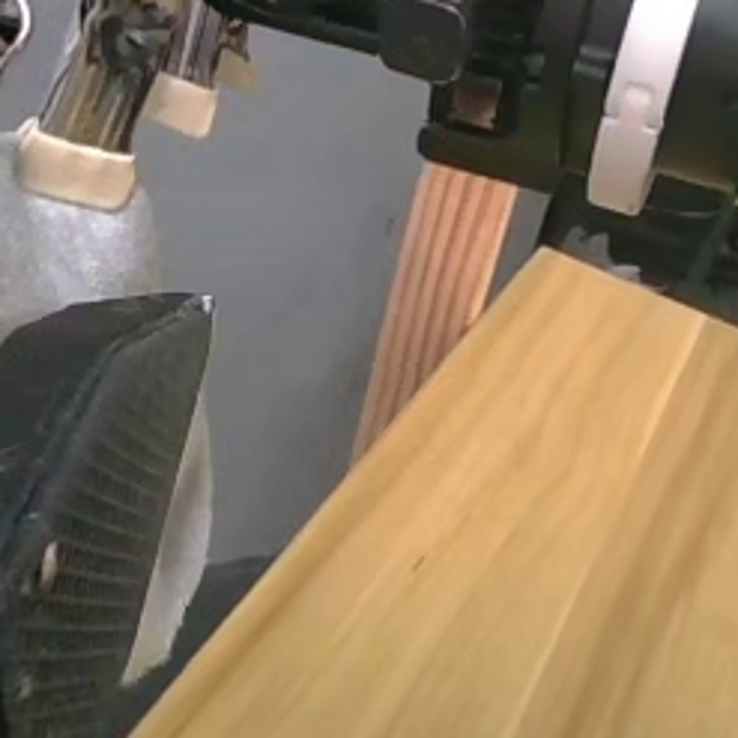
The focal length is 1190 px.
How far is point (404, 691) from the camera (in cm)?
41.4
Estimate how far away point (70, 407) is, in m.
0.07
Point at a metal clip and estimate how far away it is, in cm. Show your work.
Pixel: (138, 4)
Endpoints: (78, 36), (159, 68)
Span in the image = √((159 - 78)² + (68 - 36)²) = 87 px
Real span ≈ 1.4 cm
Depth = focal length · real span / span in the image = 1190 · 1.4 / 87 = 19.1 cm
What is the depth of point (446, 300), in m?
0.68
